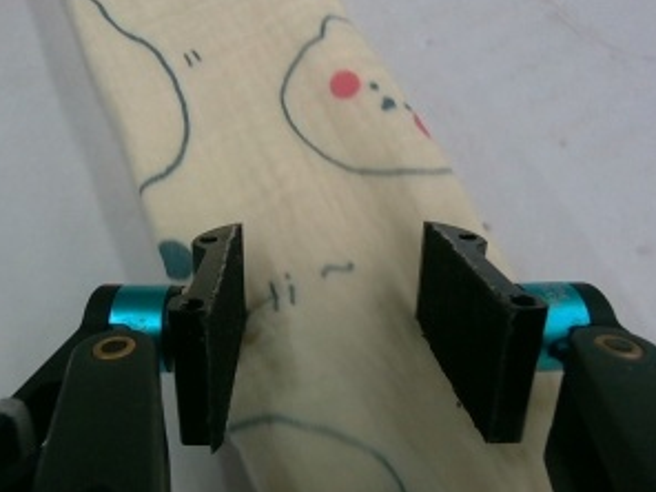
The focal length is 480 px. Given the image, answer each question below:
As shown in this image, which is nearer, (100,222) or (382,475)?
(382,475)

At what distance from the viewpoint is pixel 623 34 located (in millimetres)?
157

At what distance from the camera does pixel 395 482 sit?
0.284 feet

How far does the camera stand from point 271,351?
95 millimetres

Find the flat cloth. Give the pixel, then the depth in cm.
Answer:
(302,169), 11.6 cm

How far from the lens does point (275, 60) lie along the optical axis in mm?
136

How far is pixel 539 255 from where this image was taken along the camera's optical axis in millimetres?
125

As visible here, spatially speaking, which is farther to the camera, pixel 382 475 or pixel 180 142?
pixel 180 142

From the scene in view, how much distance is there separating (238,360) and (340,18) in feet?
0.337

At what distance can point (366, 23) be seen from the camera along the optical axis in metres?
0.157

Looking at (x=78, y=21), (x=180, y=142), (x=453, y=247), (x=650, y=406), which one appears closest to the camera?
(x=650, y=406)

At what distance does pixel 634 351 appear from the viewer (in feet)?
0.227

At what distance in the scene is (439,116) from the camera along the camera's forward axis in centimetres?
14.2

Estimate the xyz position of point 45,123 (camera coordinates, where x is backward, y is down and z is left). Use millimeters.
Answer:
(-139, -38, 86)

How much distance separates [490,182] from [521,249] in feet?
0.066

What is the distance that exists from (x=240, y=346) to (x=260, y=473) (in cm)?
2.3

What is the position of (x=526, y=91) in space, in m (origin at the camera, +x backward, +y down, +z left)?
(-0.146, -0.045, -0.058)

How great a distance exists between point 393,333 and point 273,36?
0.094m
